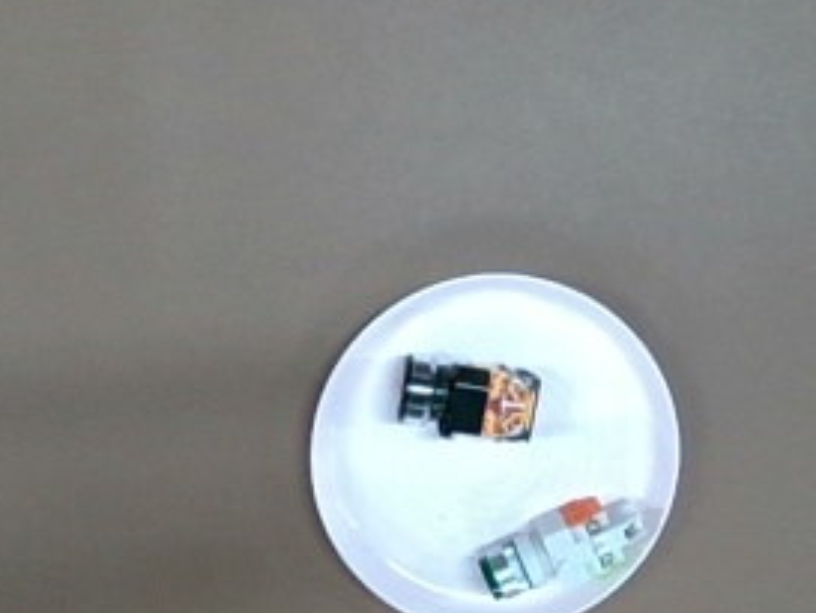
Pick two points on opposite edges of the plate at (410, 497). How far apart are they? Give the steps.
Physical size ≈ 18.1 cm
Opposite edges: (363, 585), (623, 325)
Size in pixels = √((623 − 363)² + (585 − 325)²) = 368 px
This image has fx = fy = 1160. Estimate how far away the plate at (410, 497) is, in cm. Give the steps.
Distance = focal length × physical size ÷ size in pixels = 1160 × 18.1 ÷ 368 = 57.1 cm
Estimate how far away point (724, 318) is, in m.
0.571
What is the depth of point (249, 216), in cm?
57.1
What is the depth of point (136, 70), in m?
0.560
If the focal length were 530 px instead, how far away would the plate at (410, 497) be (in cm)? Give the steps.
Distance = focal length × physical size ÷ size in pixels = 530 × 18.1 ÷ 368 = 26.1 cm
